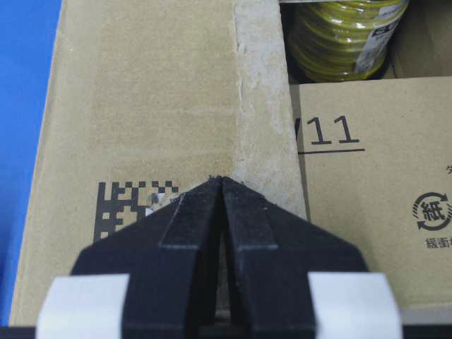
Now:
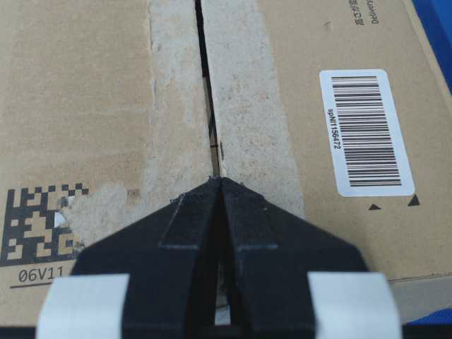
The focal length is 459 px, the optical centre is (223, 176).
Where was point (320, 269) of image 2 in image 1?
on the gripper
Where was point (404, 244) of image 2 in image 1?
out of view
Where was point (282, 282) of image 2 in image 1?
on the gripper
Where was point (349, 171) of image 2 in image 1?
moved
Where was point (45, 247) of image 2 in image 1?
hidden
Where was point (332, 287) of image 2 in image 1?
on the gripper
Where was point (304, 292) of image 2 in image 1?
on the gripper
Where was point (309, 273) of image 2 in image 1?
on the gripper
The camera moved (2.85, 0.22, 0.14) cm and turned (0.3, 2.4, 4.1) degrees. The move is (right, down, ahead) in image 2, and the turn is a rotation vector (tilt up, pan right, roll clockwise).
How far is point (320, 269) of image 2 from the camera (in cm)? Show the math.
Same point in image 1: it moves with the camera, so can't triangulate
Depth by eye ≈ 7.6 cm
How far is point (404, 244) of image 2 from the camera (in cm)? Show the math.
Same point in image 1: out of view, so can't triangulate
Depth by eye ≈ 16.8 cm
